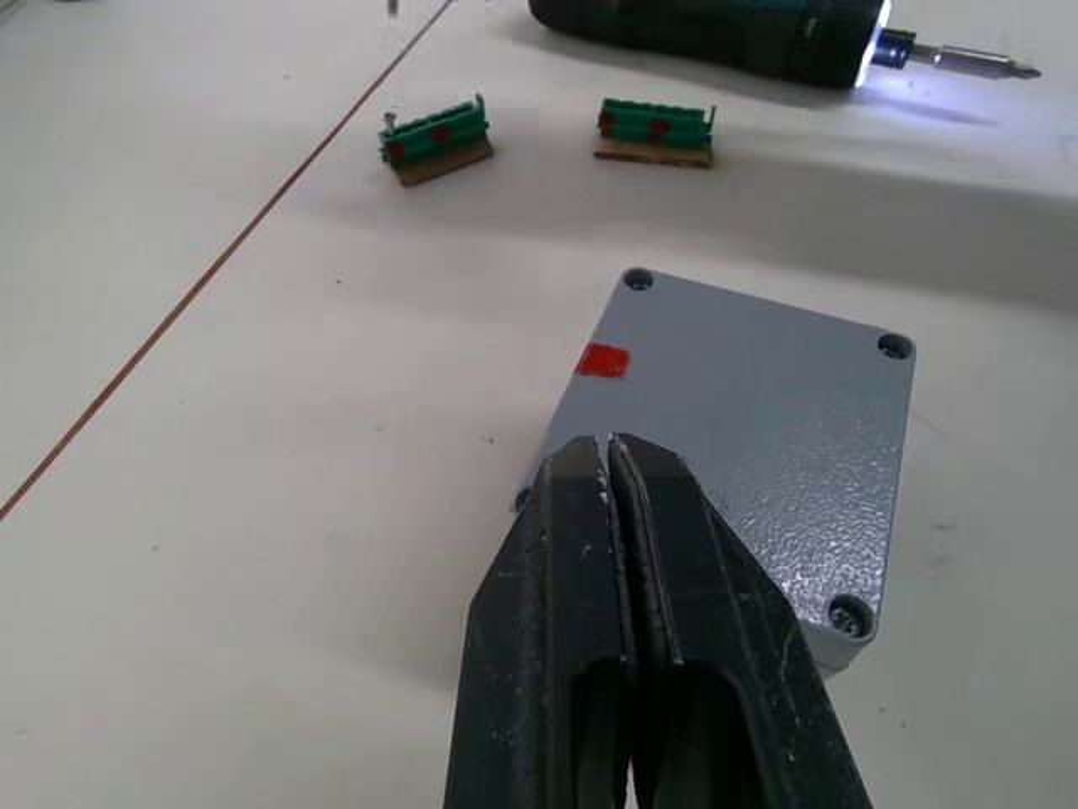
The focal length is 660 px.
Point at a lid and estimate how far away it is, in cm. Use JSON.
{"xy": [758, 423], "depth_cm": 14.2}
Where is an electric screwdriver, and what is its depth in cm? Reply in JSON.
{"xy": [708, 31], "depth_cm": 30.3}
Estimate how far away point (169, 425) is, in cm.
21.2
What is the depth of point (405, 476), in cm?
19.7
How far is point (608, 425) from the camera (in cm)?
14.3
